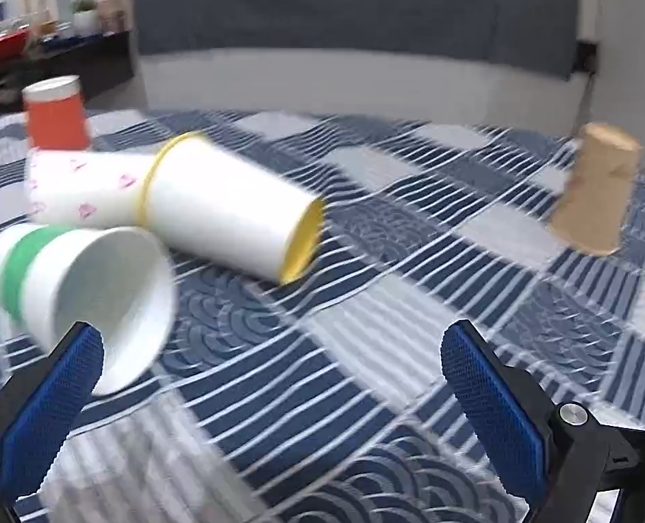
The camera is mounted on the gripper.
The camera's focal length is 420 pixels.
Need the camera-distance difference: the spot at pixel 485,219 minus the tan paper cup at 597,191. [mm]
54
Where along the depth axis is the spot at pixel 342,390, counting from the camera, in mm?
190
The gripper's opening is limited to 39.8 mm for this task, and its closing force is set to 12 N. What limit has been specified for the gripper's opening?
39.8 mm
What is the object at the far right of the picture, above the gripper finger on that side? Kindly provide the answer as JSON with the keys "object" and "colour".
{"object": "paper cup", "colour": "tan"}
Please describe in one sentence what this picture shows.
Several paper cups, some lying on their sides and others upright, rest on a blue and white patterned cloth, with the two blue-padded fingers of a gripper visible in the foreground.
